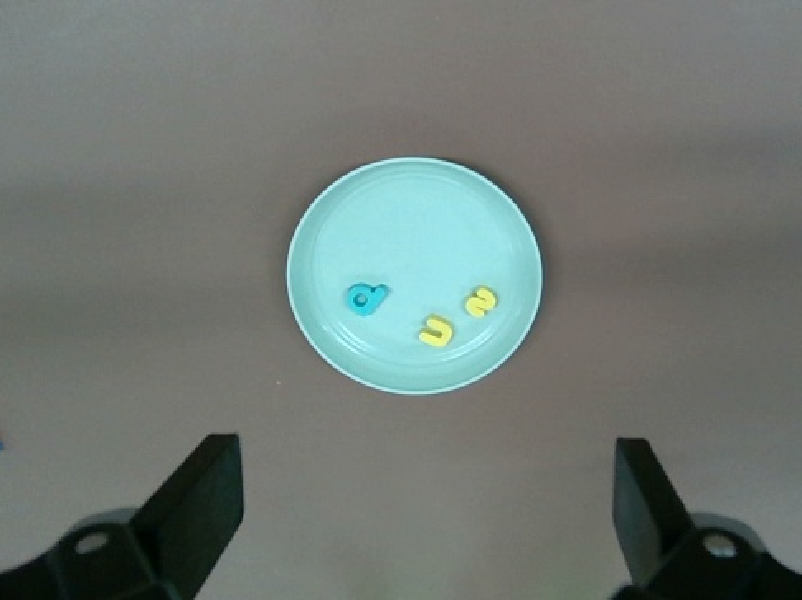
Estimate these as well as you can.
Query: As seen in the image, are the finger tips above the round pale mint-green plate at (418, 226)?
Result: No
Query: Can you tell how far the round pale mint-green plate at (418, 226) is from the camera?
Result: About 19.9 inches
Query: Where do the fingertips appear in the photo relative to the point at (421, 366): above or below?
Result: Below
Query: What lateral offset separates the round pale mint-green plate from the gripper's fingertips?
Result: 1.2 inches left
